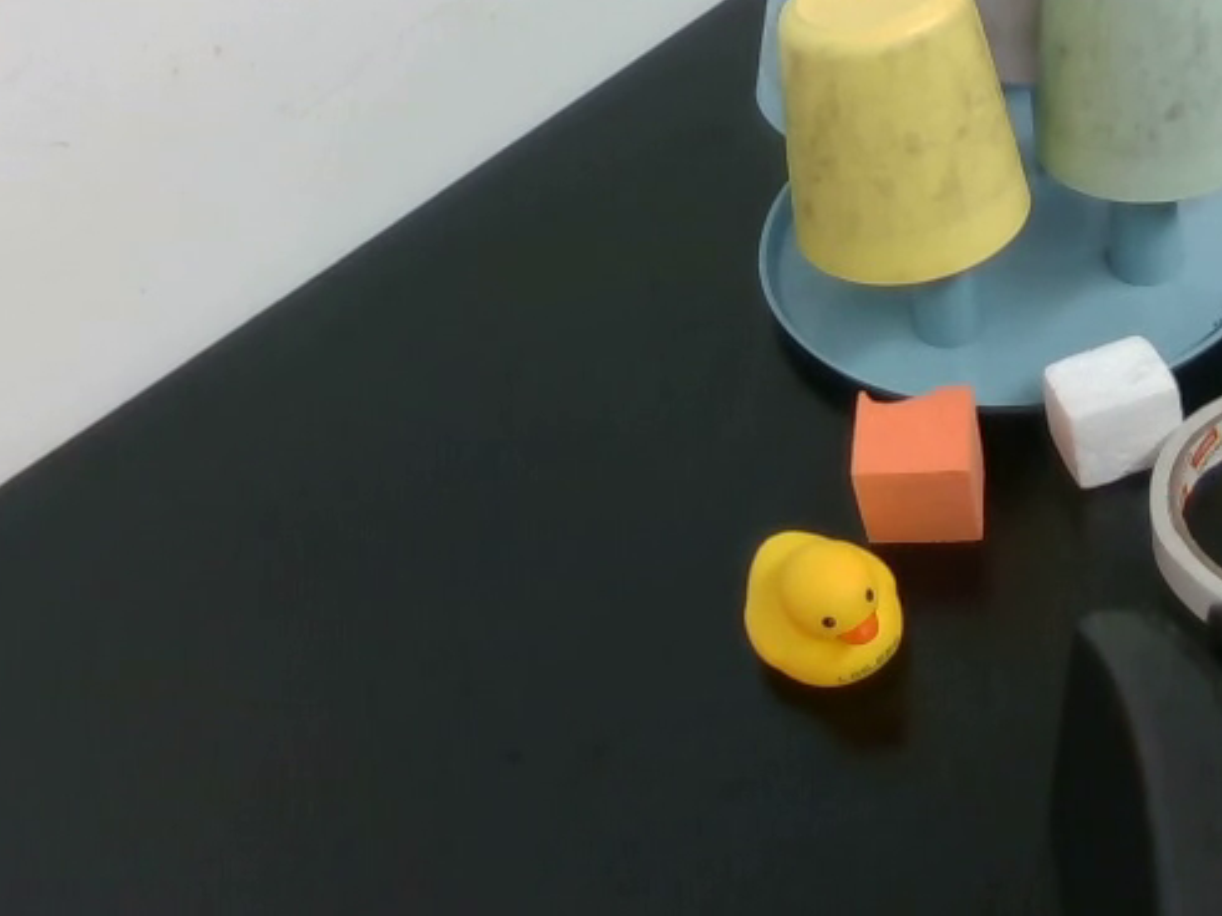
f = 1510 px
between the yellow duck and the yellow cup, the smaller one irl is the yellow duck.
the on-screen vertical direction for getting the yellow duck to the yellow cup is up
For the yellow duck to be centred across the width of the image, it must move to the left.
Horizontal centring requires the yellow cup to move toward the left.
